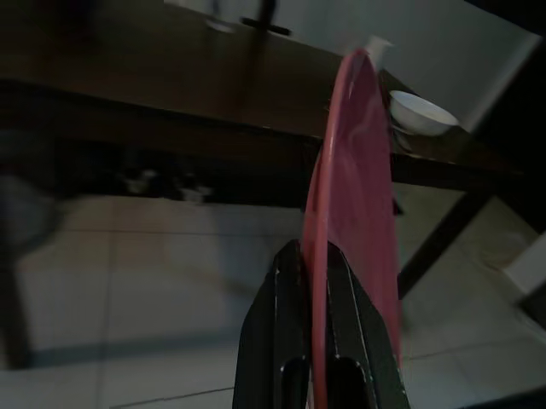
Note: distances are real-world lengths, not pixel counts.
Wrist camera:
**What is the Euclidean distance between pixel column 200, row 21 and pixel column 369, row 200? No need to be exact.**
Best guess: 85 centimetres.

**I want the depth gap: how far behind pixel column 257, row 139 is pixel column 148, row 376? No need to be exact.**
It's 39 centimetres farther away.

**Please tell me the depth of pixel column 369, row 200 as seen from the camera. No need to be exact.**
It's roughly 19 centimetres from the lens.

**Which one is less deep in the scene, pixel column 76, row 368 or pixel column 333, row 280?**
I'd say pixel column 333, row 280.

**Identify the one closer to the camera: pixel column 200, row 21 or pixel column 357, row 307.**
The closer one is pixel column 357, row 307.

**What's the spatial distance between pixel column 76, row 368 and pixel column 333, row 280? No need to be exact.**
That's roughly 97 centimetres.

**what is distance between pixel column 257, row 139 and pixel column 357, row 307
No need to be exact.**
Roughly 41 centimetres.

